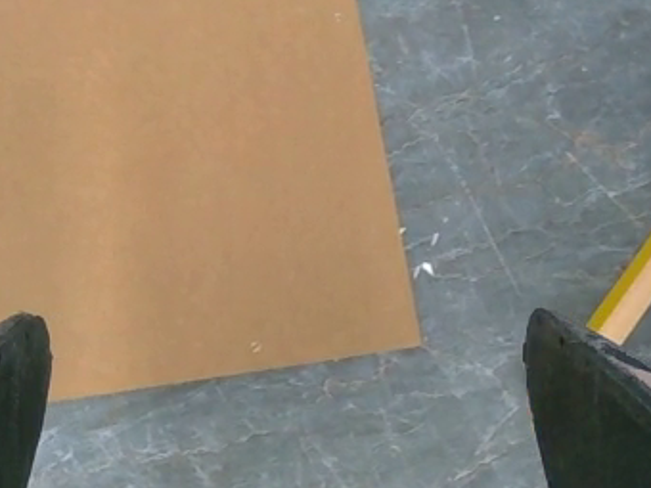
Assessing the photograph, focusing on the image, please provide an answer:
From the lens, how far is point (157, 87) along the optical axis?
0.438 m

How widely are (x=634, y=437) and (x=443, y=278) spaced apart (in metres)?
0.355

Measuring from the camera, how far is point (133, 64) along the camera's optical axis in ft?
1.432

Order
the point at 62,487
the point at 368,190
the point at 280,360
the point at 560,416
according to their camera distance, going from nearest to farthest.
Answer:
the point at 560,416 < the point at 62,487 < the point at 280,360 < the point at 368,190

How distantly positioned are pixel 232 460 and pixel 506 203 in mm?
209

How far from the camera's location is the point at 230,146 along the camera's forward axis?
44.0 centimetres

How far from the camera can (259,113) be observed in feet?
1.471

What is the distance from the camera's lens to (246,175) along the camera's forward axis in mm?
438

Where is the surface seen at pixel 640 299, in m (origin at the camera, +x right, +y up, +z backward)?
(0.173, -0.030, -0.463)

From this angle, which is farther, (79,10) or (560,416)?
(79,10)

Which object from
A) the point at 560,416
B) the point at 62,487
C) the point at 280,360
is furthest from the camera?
the point at 280,360

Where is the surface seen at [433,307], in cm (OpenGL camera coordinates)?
(5.8, -3.4, -45.2)

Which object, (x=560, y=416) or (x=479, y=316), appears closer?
(x=560, y=416)

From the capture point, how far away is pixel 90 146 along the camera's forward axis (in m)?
0.421

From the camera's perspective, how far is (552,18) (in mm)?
514

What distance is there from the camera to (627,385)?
108 millimetres

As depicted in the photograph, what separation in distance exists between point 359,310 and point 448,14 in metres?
0.191

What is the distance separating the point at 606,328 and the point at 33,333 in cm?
37.5

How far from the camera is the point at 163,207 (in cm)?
42.4

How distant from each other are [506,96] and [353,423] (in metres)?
0.212

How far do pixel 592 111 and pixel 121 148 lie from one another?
0.280m

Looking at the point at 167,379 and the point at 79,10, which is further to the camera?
the point at 79,10

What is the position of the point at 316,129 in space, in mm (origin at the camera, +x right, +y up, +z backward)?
(-5, 63, -454)
